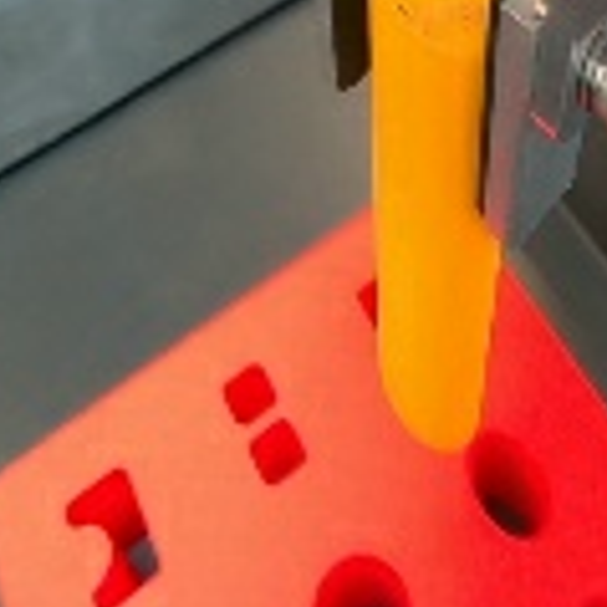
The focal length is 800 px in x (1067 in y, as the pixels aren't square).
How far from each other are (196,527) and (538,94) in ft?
0.78

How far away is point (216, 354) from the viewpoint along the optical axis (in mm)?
353

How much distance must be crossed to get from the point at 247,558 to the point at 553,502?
119mm

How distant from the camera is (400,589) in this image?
0.999ft

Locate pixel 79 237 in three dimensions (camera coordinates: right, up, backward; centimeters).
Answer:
(-12.3, 2.8, -45.9)

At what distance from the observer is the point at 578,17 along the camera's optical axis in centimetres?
10.8

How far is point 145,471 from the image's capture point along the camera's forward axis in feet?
1.09

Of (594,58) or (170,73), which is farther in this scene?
(170,73)

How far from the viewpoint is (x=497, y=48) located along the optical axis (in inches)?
4.63

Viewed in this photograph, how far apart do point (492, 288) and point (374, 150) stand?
1.35 inches

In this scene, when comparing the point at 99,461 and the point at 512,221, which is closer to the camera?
the point at 512,221

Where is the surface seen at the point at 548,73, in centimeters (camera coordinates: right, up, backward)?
(3.5, 2.5, -11.2)

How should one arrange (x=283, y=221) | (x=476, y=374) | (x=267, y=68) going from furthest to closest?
(x=267, y=68) → (x=283, y=221) → (x=476, y=374)

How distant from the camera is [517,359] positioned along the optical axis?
13.00 inches

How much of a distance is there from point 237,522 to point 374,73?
8.01 inches

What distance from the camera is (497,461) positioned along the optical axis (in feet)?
1.07

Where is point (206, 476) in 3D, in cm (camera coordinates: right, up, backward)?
(-3.8, -5.2, -32.9)

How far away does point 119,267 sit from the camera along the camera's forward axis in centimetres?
44.5

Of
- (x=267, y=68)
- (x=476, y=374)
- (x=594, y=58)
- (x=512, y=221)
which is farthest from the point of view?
(x=267, y=68)

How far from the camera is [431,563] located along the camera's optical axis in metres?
0.30

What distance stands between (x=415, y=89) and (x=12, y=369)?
34.4cm

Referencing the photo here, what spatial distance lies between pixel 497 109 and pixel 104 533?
24.6 cm

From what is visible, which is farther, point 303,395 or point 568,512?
point 303,395
